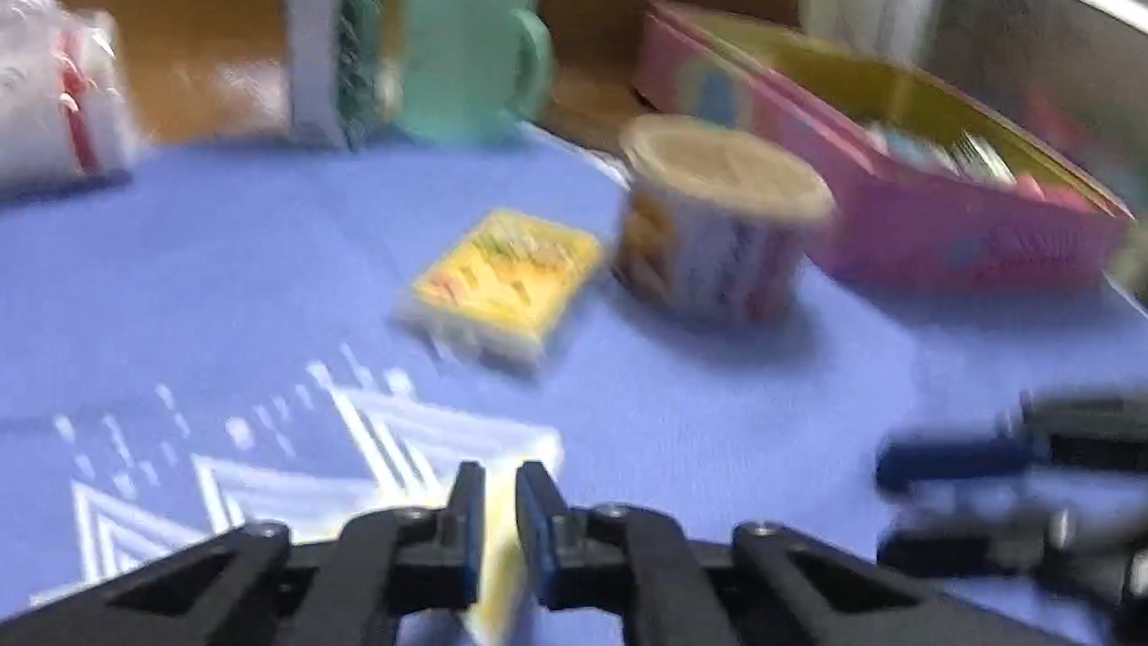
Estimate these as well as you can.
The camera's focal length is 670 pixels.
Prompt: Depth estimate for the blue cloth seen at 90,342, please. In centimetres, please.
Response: The blue cloth seen at 90,342 sits about 20.0 centimetres away.

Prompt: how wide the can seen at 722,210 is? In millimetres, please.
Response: My estimate is 70 millimetres.

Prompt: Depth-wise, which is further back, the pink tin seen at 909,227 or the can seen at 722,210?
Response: The more distant is the pink tin.

